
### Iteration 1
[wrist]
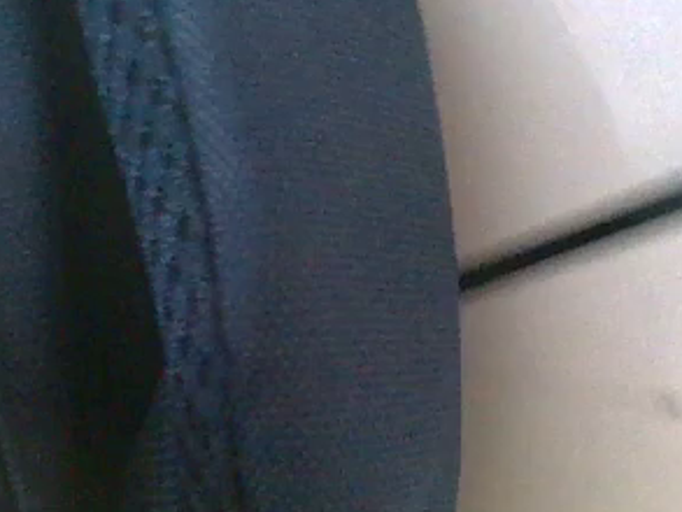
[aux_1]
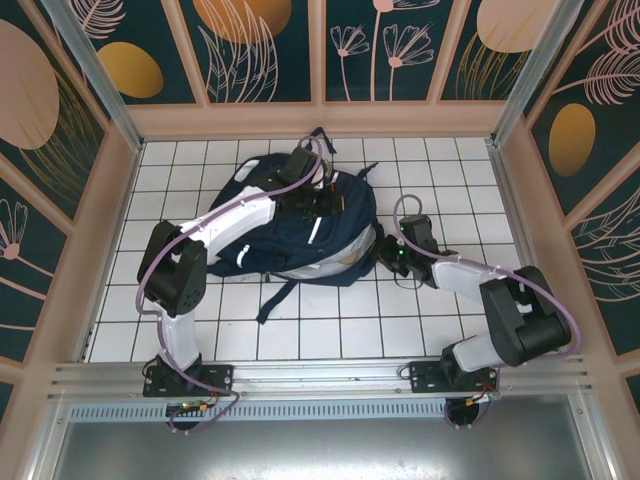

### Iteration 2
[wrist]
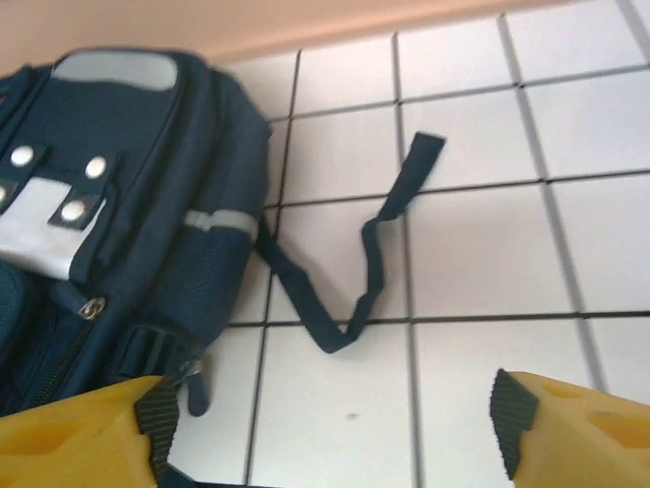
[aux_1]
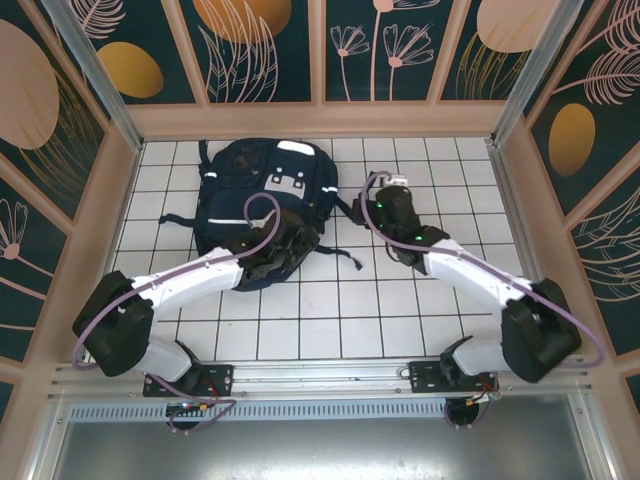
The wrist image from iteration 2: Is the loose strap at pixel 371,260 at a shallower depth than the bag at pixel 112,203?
No
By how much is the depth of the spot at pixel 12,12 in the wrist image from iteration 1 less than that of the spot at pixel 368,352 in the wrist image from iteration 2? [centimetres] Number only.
17.3
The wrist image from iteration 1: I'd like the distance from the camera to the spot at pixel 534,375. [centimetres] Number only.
10.6
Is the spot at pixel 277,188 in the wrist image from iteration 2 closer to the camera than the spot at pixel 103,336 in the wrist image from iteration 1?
No
